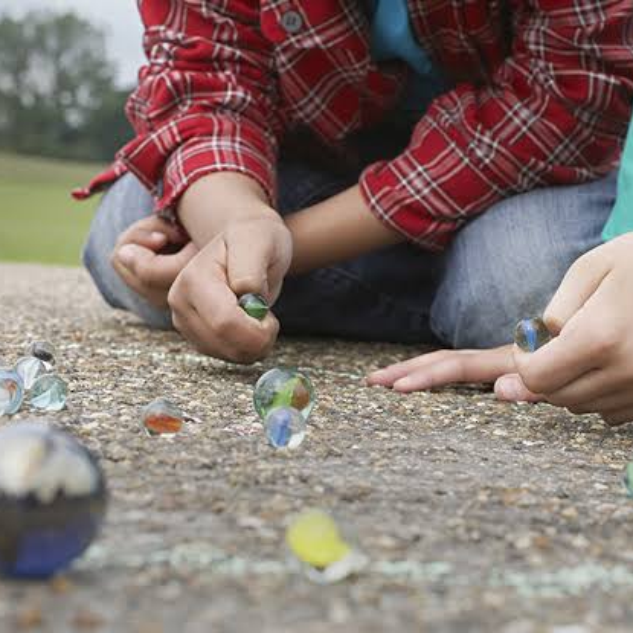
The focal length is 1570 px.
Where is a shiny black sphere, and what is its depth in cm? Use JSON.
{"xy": [29, 499], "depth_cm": 35.4}
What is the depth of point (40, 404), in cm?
48.1
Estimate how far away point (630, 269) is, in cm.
45.5
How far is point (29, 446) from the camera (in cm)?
35.7
